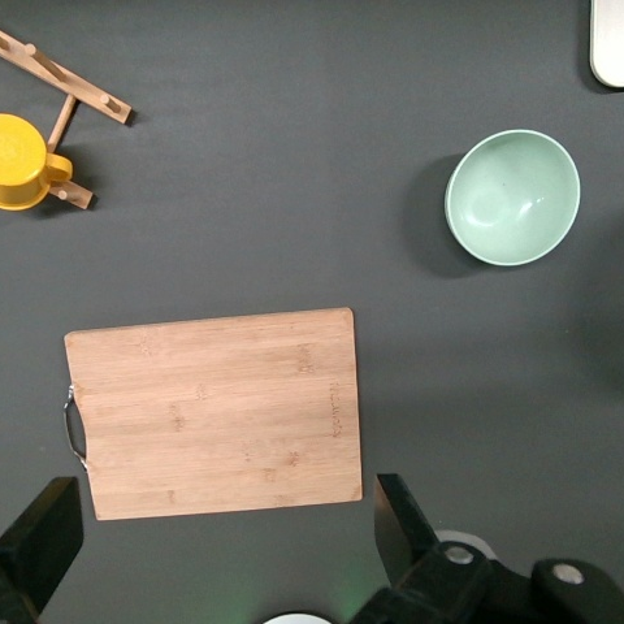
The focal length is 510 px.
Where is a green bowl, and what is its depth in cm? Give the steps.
Location: (512, 195)
Opposite edges: (468, 152), (559, 242)
Apparent size = sqrt((559 - 468)^2 + (242 - 152)^2) = 128 px
True size ≈ 13.2 cm
Distance = focal length * true size / apparent size = 510 * 13.2 / 128 = 52.6 cm
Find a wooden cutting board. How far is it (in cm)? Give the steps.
Location: (219, 415)
Opposite edges: (84, 426), (356, 403)
Apparent size = sqrt((356 - 84)^2 + (426 - 403)^2) = 273 px
True size ≈ 32.4 cm
Distance = focal length * true size / apparent size = 510 * 32.4 / 273 = 60.5 cm
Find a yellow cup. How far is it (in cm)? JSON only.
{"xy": [11, 169], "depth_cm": 45.3}
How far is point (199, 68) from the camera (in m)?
0.534
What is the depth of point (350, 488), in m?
0.612
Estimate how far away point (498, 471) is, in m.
0.618
